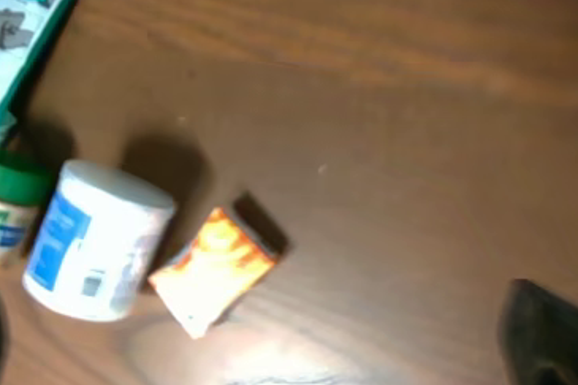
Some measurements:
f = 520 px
narrower than 30 mm, the orange packet at column 225, row 260?
no
Next: overall length of the orange packet at column 225, row 260.
73 mm
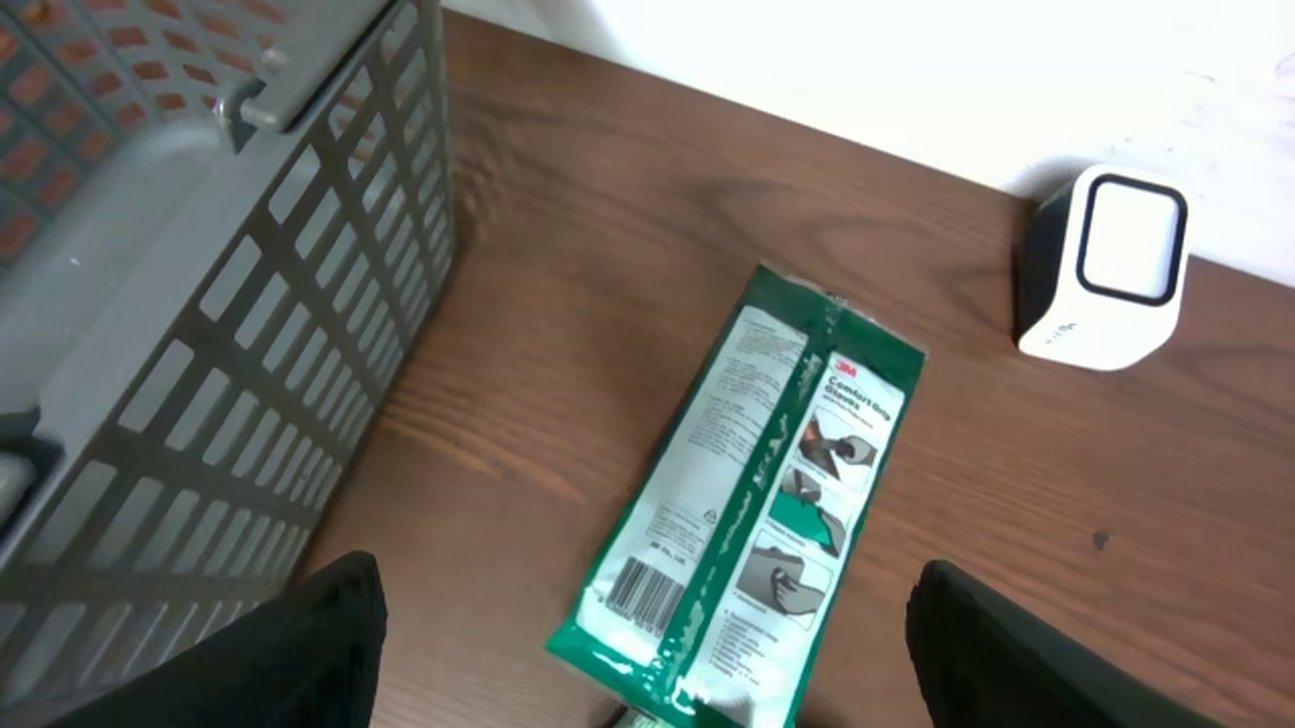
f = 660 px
narrower than 65 mm, the barcode at column 644, row 595?
yes
